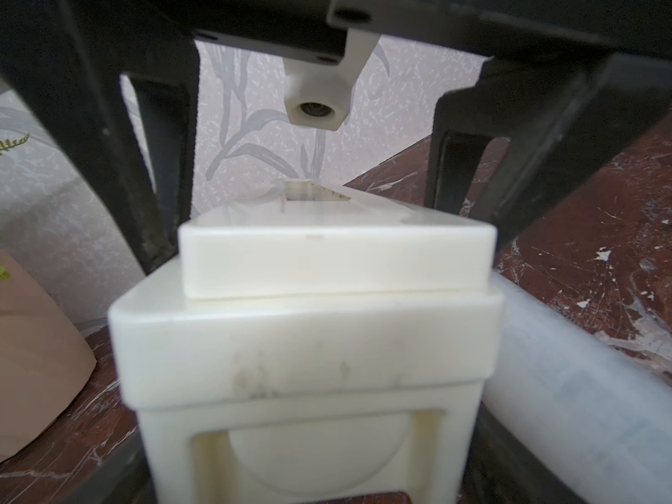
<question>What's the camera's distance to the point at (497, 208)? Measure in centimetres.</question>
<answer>8 centimetres</answer>
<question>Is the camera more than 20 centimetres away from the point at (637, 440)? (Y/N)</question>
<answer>N</answer>
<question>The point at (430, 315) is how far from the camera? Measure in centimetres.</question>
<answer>6 centimetres</answer>
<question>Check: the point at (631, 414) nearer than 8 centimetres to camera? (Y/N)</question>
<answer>N</answer>
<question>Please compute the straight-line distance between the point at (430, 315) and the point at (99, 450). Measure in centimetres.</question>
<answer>38 centimetres</answer>
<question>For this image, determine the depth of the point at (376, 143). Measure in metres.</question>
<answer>0.59 metres</answer>
